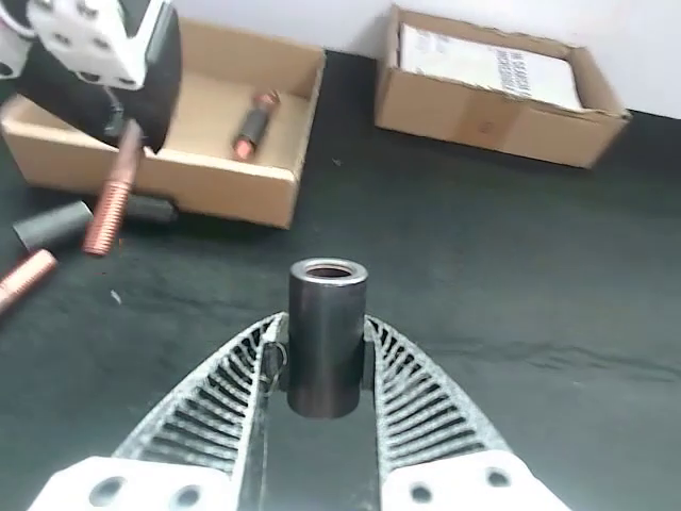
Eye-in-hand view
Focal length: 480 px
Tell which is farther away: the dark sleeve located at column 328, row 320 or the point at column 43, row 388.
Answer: The more distant is the point at column 43, row 388.
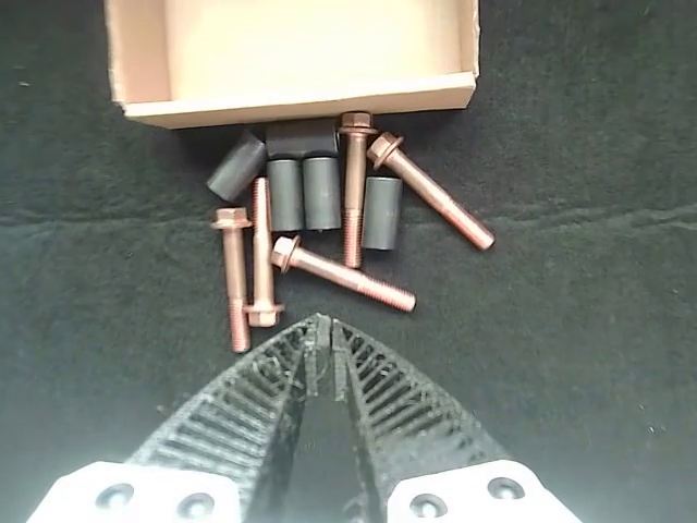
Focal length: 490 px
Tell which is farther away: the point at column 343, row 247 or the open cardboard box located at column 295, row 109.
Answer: The more distant is the point at column 343, row 247.
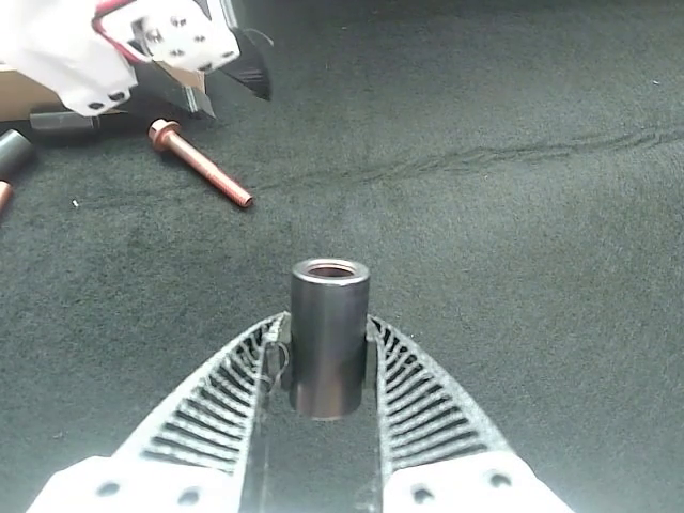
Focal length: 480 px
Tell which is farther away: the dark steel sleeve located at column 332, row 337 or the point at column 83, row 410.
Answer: The more distant is the point at column 83, row 410.
